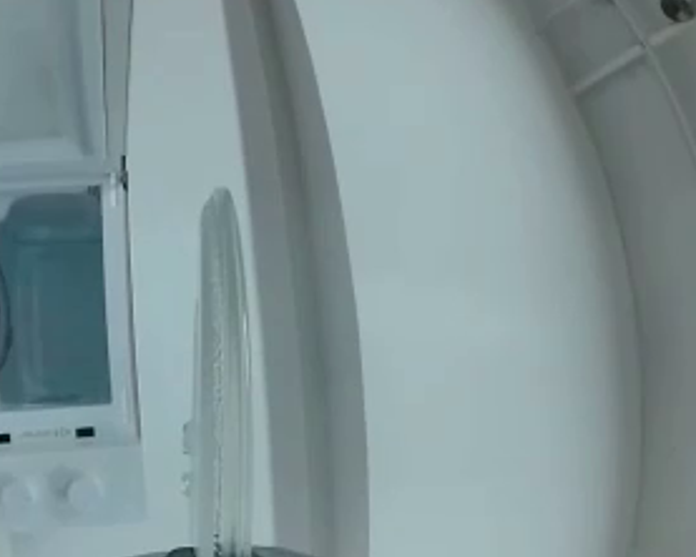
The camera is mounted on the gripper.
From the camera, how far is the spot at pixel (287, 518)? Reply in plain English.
The range from the camera to the spot at pixel (287, 518) is 771 mm.
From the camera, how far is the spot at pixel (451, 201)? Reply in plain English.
The range from the camera to the spot at pixel (451, 201) is 1125 mm.
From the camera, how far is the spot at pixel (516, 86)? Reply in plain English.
The range from the camera to the spot at pixel (516, 86) is 1650 mm.
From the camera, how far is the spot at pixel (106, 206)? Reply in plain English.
The range from the camera to the spot at pixel (106, 206) is 414 mm.
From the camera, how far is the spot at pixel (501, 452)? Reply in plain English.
The range from the camera to the spot at pixel (501, 452) is 1017 mm.
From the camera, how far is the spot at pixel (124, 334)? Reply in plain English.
The range from the camera to the spot at pixel (124, 334) is 391 mm.
